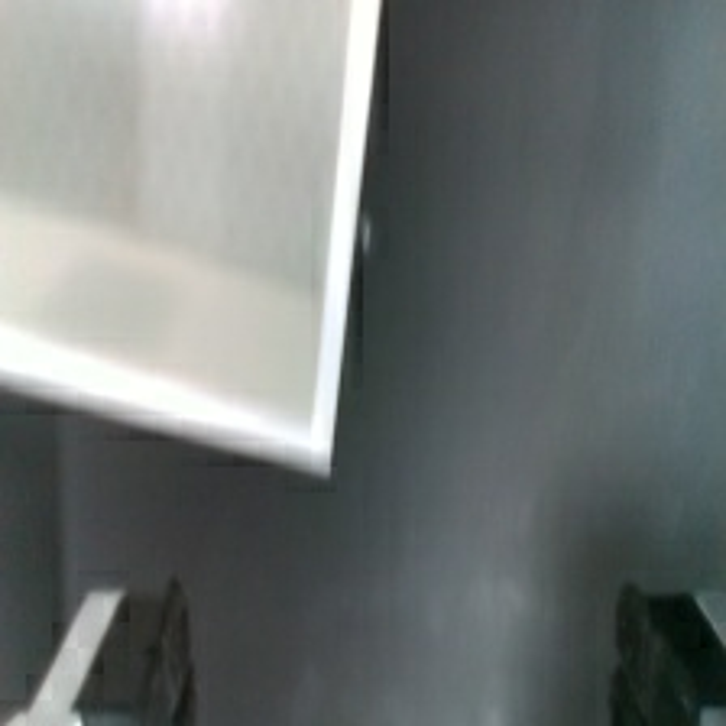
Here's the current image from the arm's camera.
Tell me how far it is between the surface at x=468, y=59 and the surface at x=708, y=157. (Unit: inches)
2.7 inches

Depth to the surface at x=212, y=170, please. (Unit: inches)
5.4 inches

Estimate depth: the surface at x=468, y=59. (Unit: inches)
5.2 inches

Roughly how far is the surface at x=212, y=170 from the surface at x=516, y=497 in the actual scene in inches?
4.3 inches

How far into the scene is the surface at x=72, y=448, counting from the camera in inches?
6.3 inches

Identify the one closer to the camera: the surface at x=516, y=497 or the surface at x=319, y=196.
the surface at x=319, y=196

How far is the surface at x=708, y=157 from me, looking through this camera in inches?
5.5 inches

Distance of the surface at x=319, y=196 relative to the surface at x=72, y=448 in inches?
3.6 inches

